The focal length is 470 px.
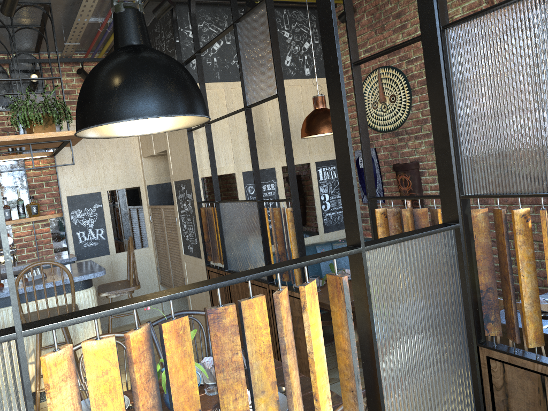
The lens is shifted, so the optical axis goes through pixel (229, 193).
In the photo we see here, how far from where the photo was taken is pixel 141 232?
5.87 meters

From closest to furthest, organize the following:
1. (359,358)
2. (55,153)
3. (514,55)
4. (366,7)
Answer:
(514,55), (359,358), (366,7), (55,153)

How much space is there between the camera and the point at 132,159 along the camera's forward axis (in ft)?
19.2

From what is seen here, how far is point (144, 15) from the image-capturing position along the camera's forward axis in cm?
470

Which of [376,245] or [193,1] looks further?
[193,1]

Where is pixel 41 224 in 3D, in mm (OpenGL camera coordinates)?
(-2138, -355, -5372)

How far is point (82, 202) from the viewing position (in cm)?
557

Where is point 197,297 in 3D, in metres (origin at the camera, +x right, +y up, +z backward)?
(-0.31, -1.04, -4.74)

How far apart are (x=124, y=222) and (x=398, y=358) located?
494 centimetres

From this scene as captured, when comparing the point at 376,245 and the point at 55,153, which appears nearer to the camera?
the point at 376,245

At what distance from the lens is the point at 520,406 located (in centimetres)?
176

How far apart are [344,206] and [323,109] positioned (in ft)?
9.14

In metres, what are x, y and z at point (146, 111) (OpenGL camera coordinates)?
(-0.28, 0.28, -1.61)

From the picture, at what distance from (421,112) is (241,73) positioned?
1811 millimetres

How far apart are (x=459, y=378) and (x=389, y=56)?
370cm

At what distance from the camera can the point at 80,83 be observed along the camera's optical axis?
5.61 metres

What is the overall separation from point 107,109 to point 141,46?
0.32 m

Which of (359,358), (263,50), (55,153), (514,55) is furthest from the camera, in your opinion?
(55,153)

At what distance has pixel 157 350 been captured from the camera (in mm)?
2509

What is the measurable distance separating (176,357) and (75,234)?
16.2 feet

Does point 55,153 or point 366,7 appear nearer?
point 366,7

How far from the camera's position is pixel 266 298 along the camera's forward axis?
3427 mm

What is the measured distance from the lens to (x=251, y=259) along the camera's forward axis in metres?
3.60
